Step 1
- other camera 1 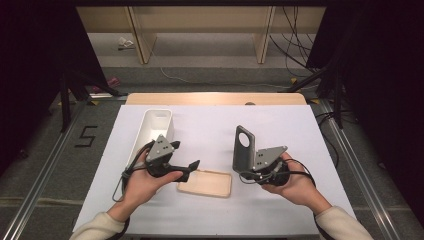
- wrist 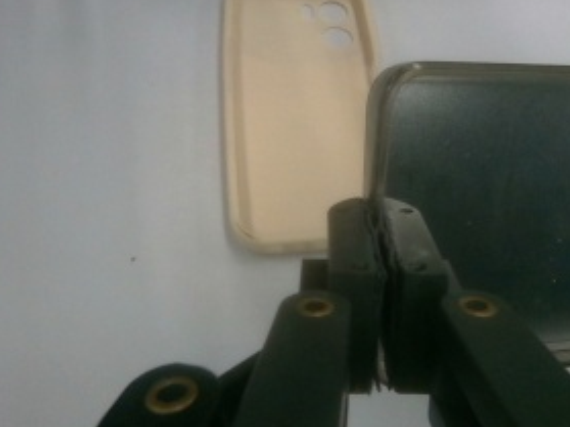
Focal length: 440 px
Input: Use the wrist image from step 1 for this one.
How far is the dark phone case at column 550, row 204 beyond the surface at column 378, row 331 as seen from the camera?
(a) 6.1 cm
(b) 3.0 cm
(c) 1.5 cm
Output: a
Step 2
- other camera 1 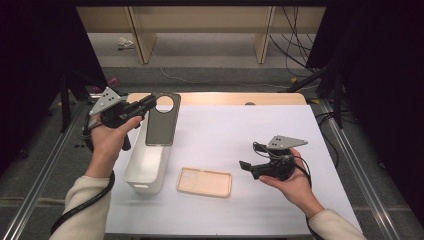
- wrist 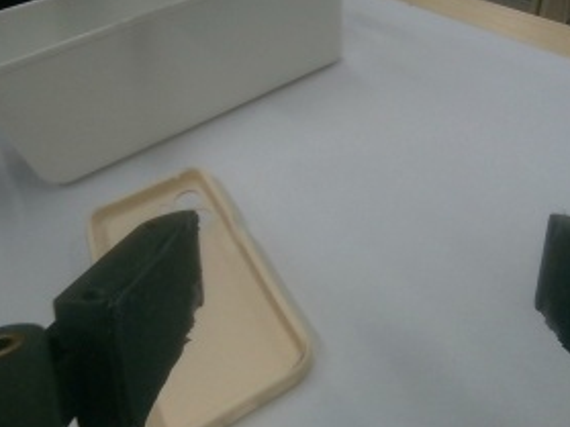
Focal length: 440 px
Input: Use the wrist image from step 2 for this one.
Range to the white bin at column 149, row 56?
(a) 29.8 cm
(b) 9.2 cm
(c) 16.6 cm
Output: a
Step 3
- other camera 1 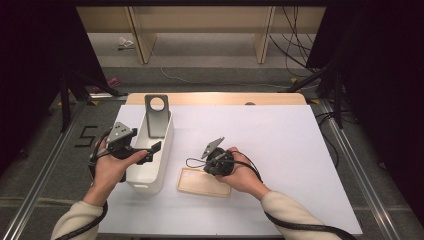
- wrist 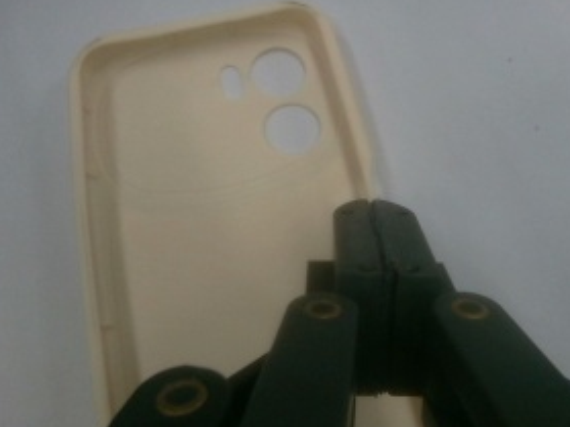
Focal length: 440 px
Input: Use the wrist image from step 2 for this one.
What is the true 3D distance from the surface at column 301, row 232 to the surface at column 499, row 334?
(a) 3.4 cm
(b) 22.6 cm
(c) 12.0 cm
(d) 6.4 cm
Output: c
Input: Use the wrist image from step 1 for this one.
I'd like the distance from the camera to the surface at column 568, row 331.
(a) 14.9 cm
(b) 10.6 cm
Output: a
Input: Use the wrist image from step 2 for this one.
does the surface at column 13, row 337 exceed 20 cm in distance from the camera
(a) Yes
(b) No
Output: b
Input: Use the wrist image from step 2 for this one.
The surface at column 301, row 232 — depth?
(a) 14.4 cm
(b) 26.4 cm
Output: b
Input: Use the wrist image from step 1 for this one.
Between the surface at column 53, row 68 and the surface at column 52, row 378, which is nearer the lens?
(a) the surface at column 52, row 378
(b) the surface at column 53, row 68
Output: a
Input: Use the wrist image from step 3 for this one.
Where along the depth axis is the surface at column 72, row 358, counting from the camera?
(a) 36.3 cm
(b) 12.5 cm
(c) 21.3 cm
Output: b
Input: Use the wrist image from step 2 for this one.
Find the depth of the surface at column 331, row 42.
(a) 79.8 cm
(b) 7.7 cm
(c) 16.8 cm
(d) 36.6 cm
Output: d
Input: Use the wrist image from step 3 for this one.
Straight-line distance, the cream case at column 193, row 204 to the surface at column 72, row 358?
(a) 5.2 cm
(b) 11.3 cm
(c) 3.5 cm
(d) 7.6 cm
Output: a
